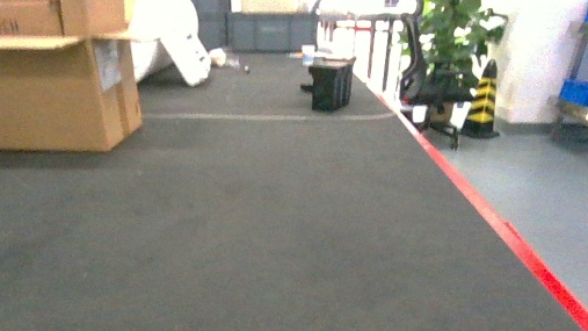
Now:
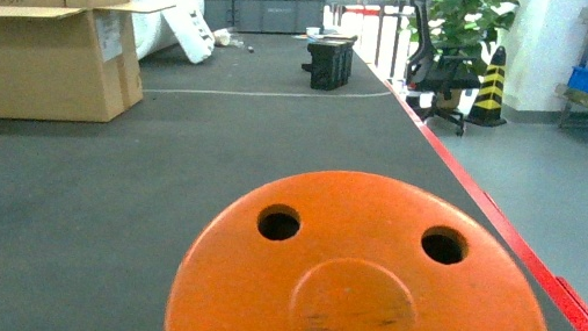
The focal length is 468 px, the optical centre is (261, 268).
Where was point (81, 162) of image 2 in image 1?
[83, 197]
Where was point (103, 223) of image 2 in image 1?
[111, 268]
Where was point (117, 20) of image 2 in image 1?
[116, 48]
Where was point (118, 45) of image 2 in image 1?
[117, 73]
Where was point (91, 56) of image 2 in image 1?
[90, 85]
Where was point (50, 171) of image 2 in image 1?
[50, 208]
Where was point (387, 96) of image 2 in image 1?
[391, 118]
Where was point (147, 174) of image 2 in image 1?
[153, 210]
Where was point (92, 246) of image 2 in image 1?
[100, 296]
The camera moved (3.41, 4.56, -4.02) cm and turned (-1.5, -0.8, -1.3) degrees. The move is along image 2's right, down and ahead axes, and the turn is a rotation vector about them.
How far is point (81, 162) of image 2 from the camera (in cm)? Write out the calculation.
Same point in image 1: (83, 197)
Lens distortion: small
With the camera's turn undone = (83, 197) rotated by (1.5, 0.8, 1.3) degrees = (91, 181)
Parallax in y = 181 − 162 = 19 px
Pixels from centre = 181 − 268 = -87 px
Depth = (focal length × move down − pixels from centre × move ahead) ÷ parallax = (468 × 4.56 − (-87) × (-4.02)) ÷ 19 = (2134.08 − 349.74) ÷ 19 = 1784.34 ÷ 19 = 93.9 cm
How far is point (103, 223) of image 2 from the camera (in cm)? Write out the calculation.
Same point in image 1: (111, 268)
Lens distortion: small
With the camera's turn undone = (111, 268) rotated by (1.5, 0.8, 1.3) degrees = (118, 252)
Parallax in y = 252 − 223 = 29 px
Pixels from centre = 252 − 268 = -16 px
Depth = (focal length × move down − pixels from centre × move ahead) ÷ parallax = (468 × 4.56 − (-16) × (-4.02)) ÷ 29 = (2134.08 − 64.32) ÷ 29 = 2069.76 ÷ 29 = 71.4 cm
